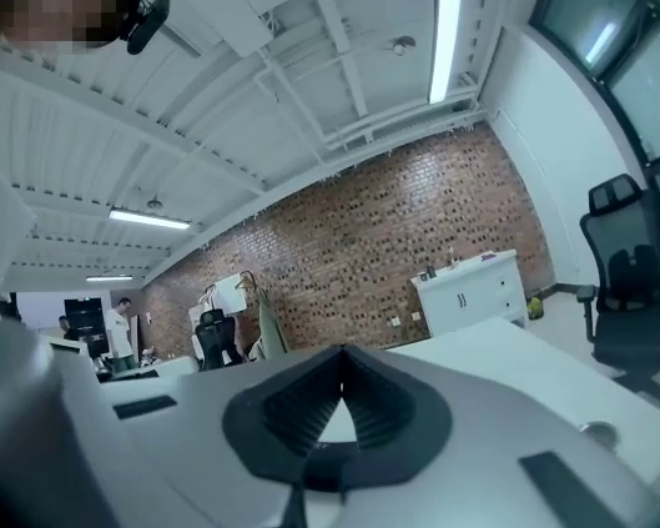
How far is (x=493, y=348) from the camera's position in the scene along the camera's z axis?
348mm

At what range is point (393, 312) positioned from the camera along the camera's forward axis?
2092mm

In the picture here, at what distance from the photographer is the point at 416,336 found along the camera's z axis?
6.543 feet

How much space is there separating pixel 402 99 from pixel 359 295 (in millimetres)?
2464

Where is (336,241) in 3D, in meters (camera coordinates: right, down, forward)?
(0.077, -0.279, 2.342)

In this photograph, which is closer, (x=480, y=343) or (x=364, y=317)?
(x=480, y=343)

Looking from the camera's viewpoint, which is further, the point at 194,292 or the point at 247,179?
the point at 194,292

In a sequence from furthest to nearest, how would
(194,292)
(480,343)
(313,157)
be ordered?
1. (194,292)
2. (313,157)
3. (480,343)

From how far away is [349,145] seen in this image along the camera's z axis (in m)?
2.268

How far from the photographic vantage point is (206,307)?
2.439m

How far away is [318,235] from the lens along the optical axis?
7.962ft

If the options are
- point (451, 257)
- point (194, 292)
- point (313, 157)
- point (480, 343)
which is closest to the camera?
point (480, 343)

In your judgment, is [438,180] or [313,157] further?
[313,157]

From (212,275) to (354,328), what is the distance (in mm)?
2629

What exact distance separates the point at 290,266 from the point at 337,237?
30.28 inches

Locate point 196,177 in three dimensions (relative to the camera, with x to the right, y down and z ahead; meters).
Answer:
(-1.797, -1.121, 2.105)

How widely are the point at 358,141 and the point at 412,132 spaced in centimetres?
70.6

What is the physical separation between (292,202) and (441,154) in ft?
6.767

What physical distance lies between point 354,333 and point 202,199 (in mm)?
2990

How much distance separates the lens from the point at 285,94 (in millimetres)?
1412

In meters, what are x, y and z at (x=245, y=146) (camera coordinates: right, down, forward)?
(-1.034, -1.391, 1.942)

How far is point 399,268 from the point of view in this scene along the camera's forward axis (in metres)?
2.073

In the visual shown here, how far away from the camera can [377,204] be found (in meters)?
2.164
